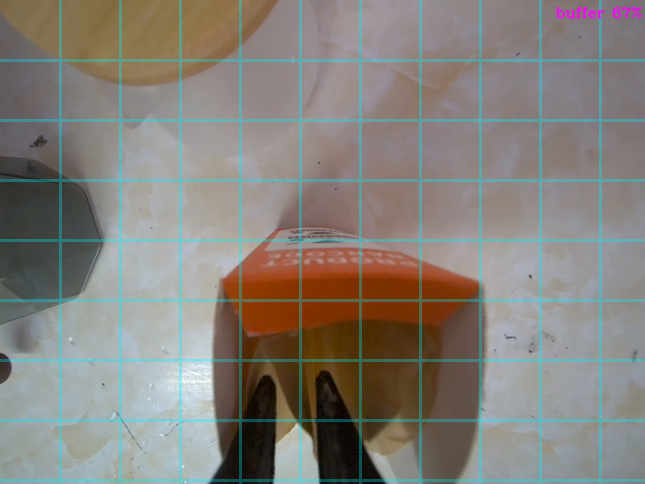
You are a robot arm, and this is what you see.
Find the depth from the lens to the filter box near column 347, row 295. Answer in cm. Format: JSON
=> {"value_cm": 6.2}
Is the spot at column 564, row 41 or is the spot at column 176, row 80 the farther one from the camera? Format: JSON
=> {"value": "spot at column 564, row 41"}
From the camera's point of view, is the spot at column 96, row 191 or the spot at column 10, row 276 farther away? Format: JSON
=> {"value": "spot at column 96, row 191"}
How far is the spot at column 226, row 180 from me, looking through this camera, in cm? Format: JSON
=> {"value_cm": 16.8}
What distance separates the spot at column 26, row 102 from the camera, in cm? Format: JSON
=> {"value_cm": 16.0}
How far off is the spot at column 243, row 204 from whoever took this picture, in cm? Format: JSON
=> {"value_cm": 16.9}
